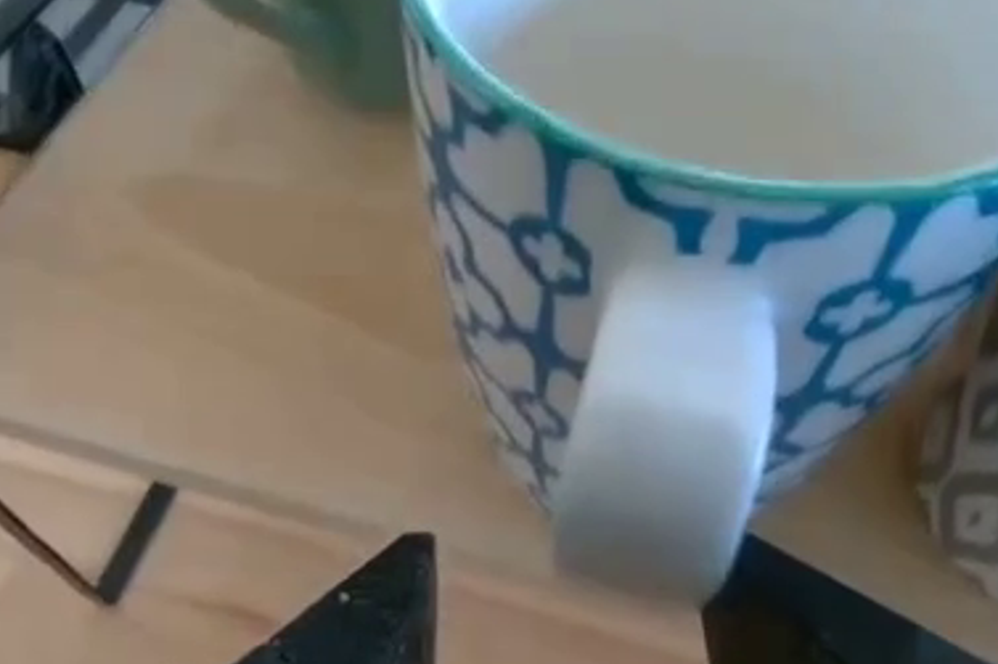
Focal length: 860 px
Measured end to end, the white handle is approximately 3 cm.
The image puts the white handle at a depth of 7 cm.
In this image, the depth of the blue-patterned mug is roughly 8 cm.
